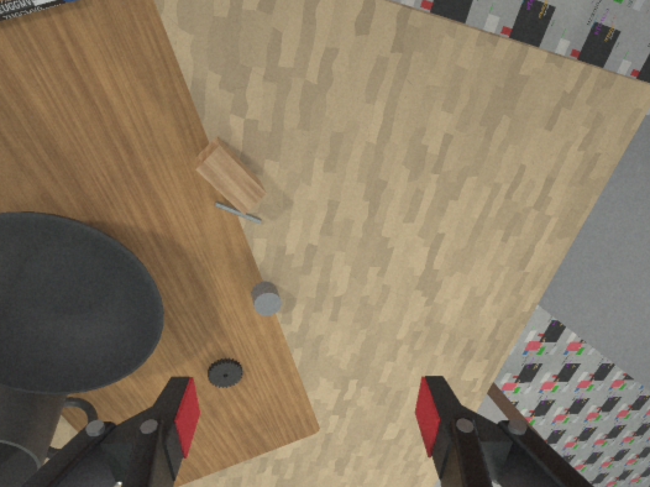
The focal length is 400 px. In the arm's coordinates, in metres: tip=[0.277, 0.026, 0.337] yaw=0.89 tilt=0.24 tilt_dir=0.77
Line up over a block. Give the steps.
Block: at (229, 176)
Going straight down, the gripper lands at: (238, 183)
Gap right in the image ≈ -0.008 m
Gap up in the image ≈ 0.007 m
Image right, in the arm's axes = (cos(yaw), sin(yaw)) = (cos(0.89), sin(0.89)) = (0.629, 0.777)
Image up, in the arm's axes = (-sin(yaw), cos(yaw)) = (-0.777, 0.629)
Move = gap right · image right + gap up · image up = -0.008 · (0.629, 0.777) + 0.007 · (-0.777, 0.629) = (-0.010, -0.002) m
Target = tip + move = (0.277, 0.026) + (-0.010, -0.002) = (0.267, 0.024) m
Length of the move = √((-0.010)² + (-0.002)²) = 0.010 m
Lined up to begin with (within 0.02 m)? 0.010 < 0.02, so yes
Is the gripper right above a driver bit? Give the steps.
Driver bit: at (236, 213)
Going straight down, the gripper lands at: (238, 183)
Gap right in the image ≈ -0.003 m
Gap up in the image ≈ -0.040 m
Image right, in the arm's axes = (cos(yaw), sin(yaw)) = (cos(0.89), sin(0.89)) = (0.629, 0.777)
Image up, in the arm's axes = (-sin(yaw), cos(yaw)) = (-0.777, 0.629)
Move = gap right · image right + gap up · image up = -0.003 · (0.629, 0.777) + (-0.040) · (-0.777, 0.629) = (0.029, -0.027) m
Target = tip + move = (0.277, 0.026) + (0.029, -0.027) = (0.306, -0.001) m
Length of the move = √(0.029² + (-0.027)²) = 0.040 m
Lined up (within 0.02 m)? 0.040 ≥ 0.02, so no
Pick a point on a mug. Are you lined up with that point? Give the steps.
Mug: at (1, 424)
Going straight down, the gripper lands at: (238, 183)
Gap right in the image ≈ -0.220 m
Gap up in the image ≈ -0.173 m
Image right, in the arm's axes = (cos(yaw), sin(yaw)) = (cos(0.89), sin(0.89)) = (0.629, 0.777)
Image up, in the arm's axes = (-sin(yaw), cos(yaw)) = (-0.777, 0.629)
Move = gap right · image right + gap up · image up = -0.220 · (0.629, 0.777) + (-0.173) · (-0.777, 0.629) = (-0.004, -0.280) m
Target = tip + move = (0.277, 0.026) + (-0.004, -0.280) = (0.273, -0.254) m
Length of the move = √((-0.004)² + (-0.280)²) = 0.280 m
Lined up (within 0.02 m)? 0.280 ≥ 0.02, so no
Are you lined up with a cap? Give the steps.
Cap: at (266, 298)
Going straight down, the gripper lands at: (238, 183)
Gap right in the image ≈ 0.018 m
Gap up in the image ≈ -0.128 m
Image right, in the arm's axes = (cos(yaw), sin(yaw)) = (cos(0.89), sin(0.89)) = (0.629, 0.777)
Image up, in the arm's axes = (-sin(yaw), cos(yaw)) = (-0.777, 0.629)
Move = gap right · image right + gap up · image up = 0.018 · (0.629, 0.777) + (-0.128) · (-0.777, 0.629) = (0.111, -0.067) m
Target = tip + move = (0.277, 0.026) + (0.111, -0.067) = (0.388, -0.041) m
Length of the move = √(0.111² + (-0.067)²) = 0.130 m
Lined up (within 0.02 m)? 0.130 ≥ 0.02, so no
